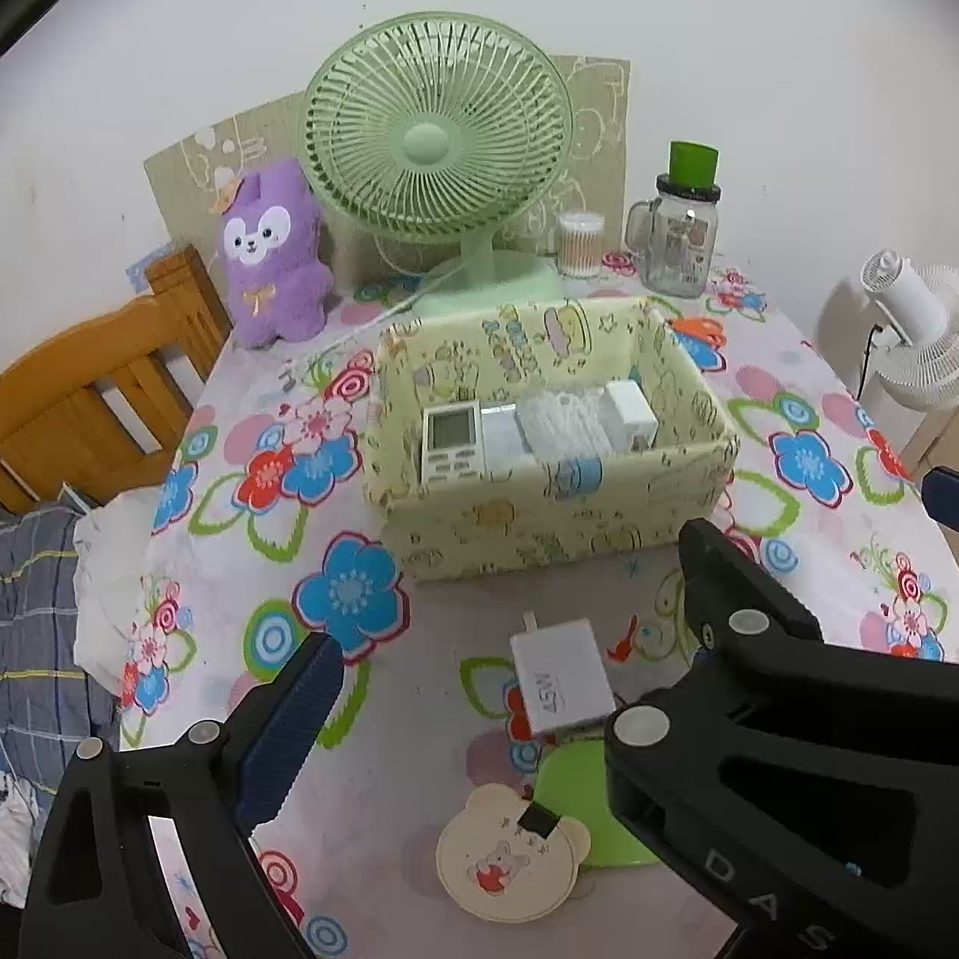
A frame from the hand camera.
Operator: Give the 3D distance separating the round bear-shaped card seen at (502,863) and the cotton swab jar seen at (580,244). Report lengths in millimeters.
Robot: 577 mm
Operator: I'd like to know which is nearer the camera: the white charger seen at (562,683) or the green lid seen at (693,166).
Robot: The white charger is nearer the lens.
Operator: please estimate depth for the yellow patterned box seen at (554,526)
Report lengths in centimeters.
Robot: It's 25 cm away.
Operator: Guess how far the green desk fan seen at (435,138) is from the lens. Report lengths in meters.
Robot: 0.24 m from the camera.
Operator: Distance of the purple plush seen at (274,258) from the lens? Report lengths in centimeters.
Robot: That's 39 cm.
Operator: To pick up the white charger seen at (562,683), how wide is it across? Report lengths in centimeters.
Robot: Close to 5 cm.
